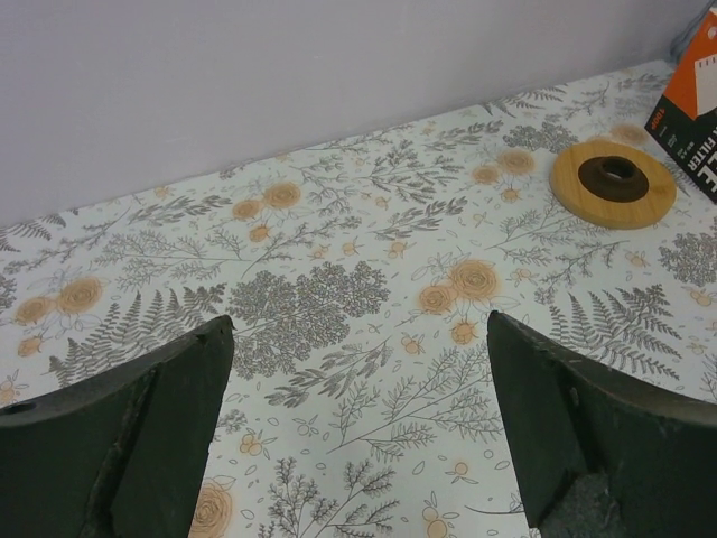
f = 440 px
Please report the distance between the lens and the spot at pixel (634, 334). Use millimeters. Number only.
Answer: 359
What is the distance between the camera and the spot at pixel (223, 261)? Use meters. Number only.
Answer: 0.422
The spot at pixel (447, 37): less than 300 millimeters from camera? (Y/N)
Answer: N
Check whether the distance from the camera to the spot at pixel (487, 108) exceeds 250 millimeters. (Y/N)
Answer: Y
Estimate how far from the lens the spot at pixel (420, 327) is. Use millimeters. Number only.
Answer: 371
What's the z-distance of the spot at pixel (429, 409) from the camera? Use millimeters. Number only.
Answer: 330
